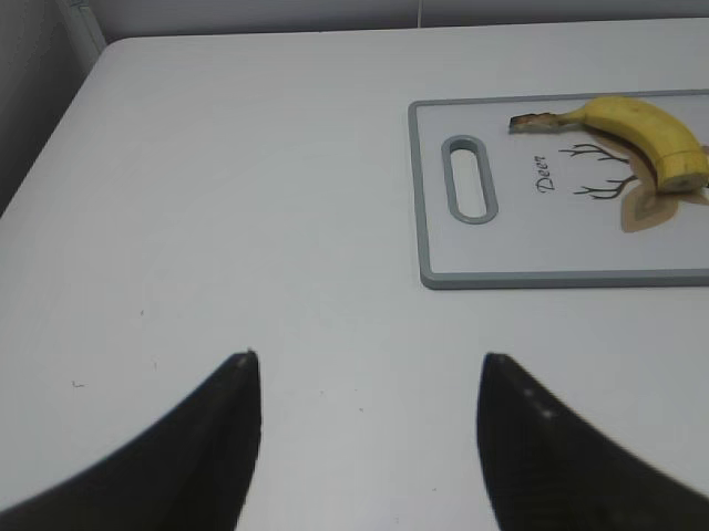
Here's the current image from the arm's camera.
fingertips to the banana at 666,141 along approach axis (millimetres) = 349
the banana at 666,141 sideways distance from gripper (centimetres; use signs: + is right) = +24.7
